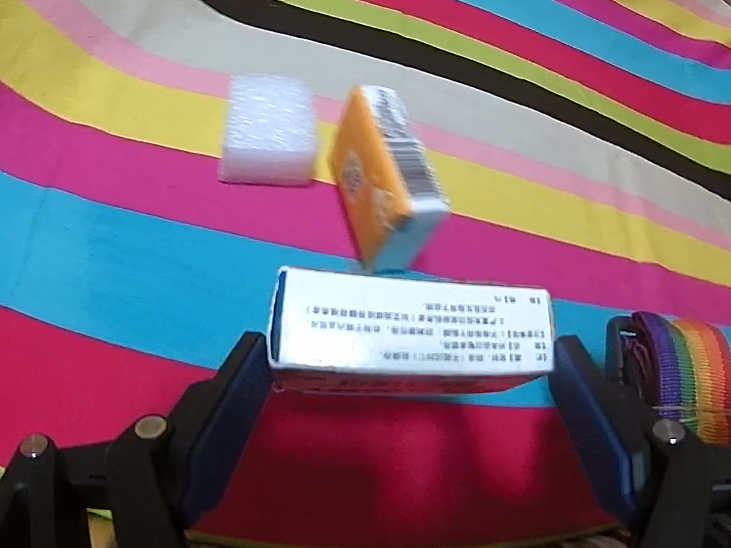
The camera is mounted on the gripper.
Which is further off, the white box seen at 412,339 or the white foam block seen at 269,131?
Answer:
the white foam block
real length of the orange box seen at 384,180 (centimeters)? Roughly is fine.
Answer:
roughly 8 cm
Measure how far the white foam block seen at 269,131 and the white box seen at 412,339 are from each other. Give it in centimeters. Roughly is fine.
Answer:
roughly 13 cm
